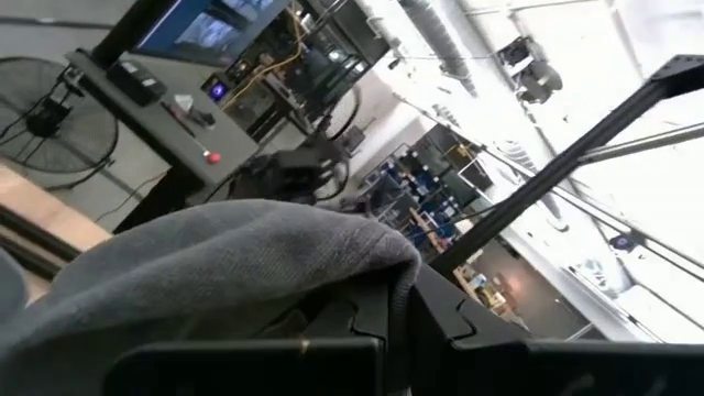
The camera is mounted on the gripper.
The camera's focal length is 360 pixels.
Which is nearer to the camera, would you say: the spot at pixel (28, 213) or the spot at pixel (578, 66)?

It looks like the spot at pixel (28, 213) is nearer.

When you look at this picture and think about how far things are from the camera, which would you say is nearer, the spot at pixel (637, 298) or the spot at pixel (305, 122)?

The spot at pixel (305, 122) is closest.

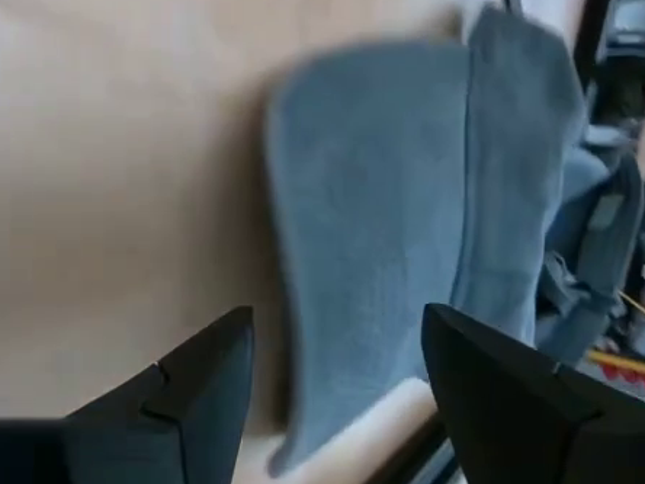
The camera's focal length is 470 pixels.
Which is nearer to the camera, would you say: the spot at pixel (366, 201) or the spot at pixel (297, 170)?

It looks like the spot at pixel (297, 170) is nearer.

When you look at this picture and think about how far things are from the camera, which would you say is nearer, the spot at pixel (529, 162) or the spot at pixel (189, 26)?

The spot at pixel (189, 26) is closest.

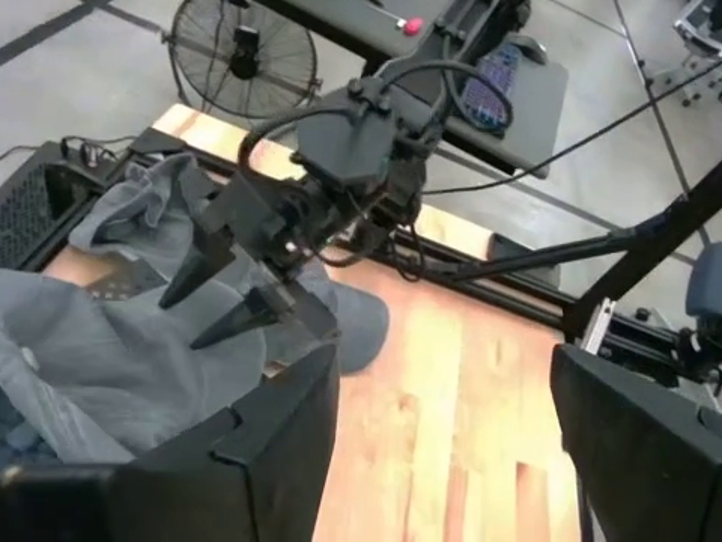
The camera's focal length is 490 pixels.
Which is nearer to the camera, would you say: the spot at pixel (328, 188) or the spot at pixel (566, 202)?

It looks like the spot at pixel (328, 188) is nearer.

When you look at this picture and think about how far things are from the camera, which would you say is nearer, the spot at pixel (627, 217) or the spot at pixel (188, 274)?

The spot at pixel (188, 274) is closest.

